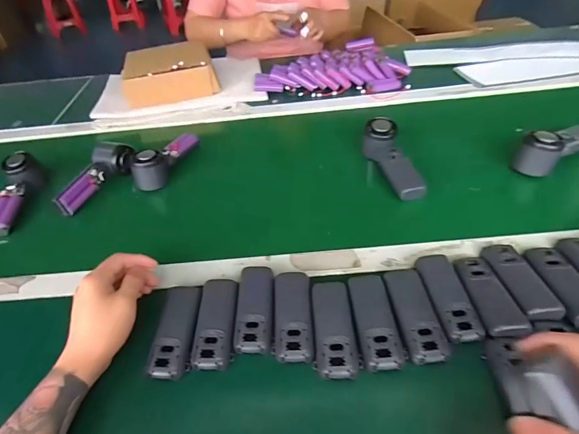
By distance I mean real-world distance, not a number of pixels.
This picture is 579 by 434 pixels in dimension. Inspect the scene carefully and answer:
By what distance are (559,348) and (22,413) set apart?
0.423 m

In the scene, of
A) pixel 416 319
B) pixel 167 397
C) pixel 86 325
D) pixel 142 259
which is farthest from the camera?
pixel 167 397

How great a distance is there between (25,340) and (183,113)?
69.7 centimetres

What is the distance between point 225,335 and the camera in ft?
1.319

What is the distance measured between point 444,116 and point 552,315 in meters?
0.660

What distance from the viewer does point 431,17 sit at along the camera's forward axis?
4.672ft

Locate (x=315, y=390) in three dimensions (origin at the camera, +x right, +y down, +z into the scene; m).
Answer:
(0.061, 0.414, 0.889)

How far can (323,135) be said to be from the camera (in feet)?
3.289

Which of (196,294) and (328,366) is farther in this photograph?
(196,294)

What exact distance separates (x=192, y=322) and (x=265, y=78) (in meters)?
0.624

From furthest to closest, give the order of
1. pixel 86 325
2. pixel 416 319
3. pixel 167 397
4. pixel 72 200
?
pixel 167 397 → pixel 72 200 → pixel 416 319 → pixel 86 325

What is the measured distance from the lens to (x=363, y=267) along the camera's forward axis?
481 mm

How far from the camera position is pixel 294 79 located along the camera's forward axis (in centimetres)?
84.4

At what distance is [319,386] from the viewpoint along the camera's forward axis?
2.923ft

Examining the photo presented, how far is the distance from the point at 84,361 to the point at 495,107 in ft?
3.161

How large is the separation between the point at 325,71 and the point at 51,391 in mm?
753

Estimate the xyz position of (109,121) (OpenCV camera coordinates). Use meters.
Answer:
(-0.400, -0.212, 0.796)

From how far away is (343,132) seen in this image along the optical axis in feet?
3.256

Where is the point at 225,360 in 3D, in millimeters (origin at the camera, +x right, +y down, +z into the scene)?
(-69, 151, 388)

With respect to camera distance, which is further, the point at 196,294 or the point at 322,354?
the point at 196,294

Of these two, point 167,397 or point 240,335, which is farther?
point 167,397

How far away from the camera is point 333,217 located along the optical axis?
0.701m

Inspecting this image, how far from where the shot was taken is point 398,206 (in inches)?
27.05
